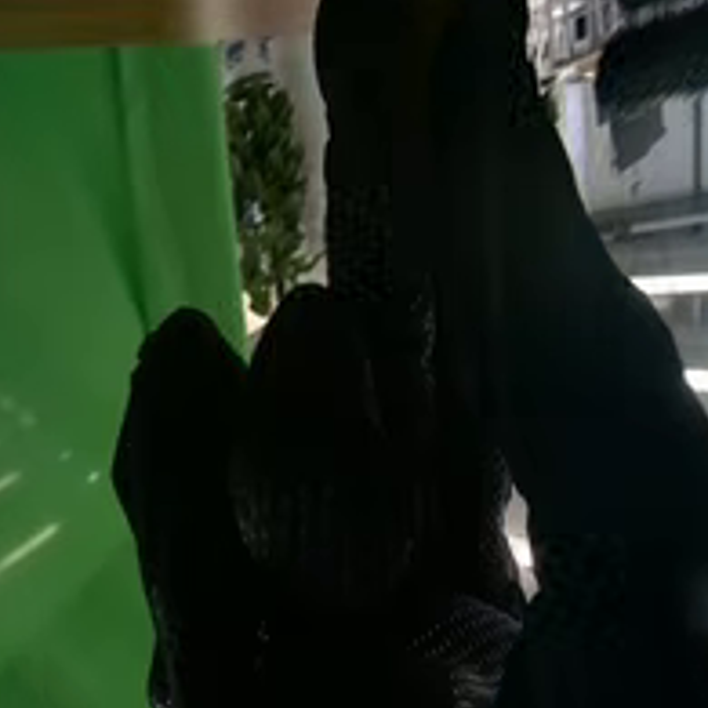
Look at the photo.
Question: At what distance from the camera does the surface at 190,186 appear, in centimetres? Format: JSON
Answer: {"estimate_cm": 132.1}

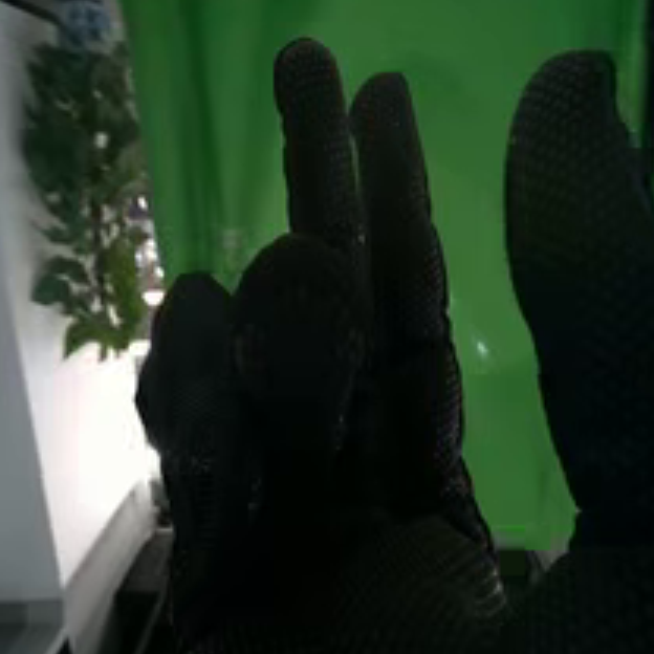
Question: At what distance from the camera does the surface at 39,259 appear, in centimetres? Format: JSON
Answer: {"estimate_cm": 266.2}

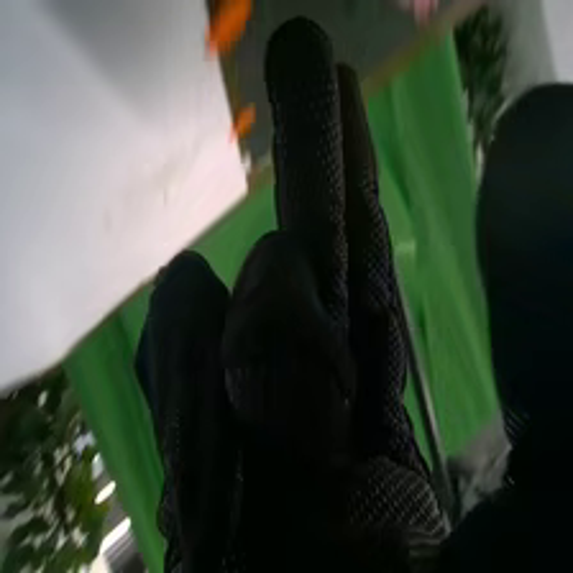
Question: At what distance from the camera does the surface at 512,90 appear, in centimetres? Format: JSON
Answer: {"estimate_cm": 252.3}

